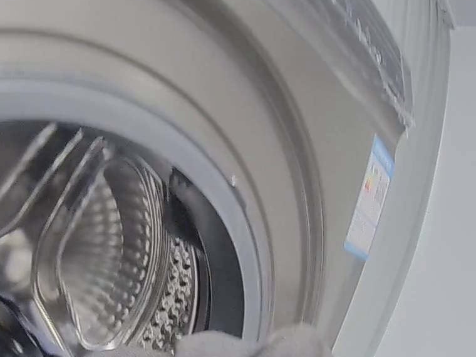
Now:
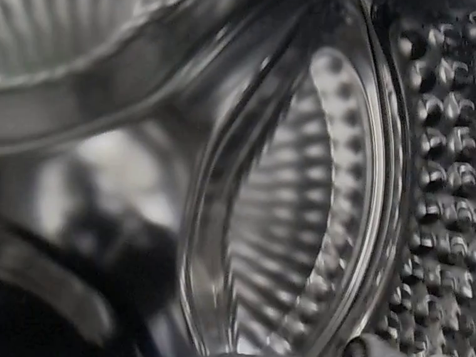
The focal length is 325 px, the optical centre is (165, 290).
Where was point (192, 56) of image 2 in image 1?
[31, 196]
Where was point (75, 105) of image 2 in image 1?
out of view
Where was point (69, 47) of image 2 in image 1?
out of view
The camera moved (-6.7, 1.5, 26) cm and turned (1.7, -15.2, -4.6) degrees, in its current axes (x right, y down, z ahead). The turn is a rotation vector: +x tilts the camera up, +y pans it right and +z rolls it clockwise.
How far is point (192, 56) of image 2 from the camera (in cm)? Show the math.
Same point in image 1: (31, 196)
Lens distortion: too large to triangulate
Depth by eye: about 15.6 cm
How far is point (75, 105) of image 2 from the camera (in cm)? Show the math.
Same point in image 1: out of view, so can't triangulate
Depth by eye: about 14.8 cm
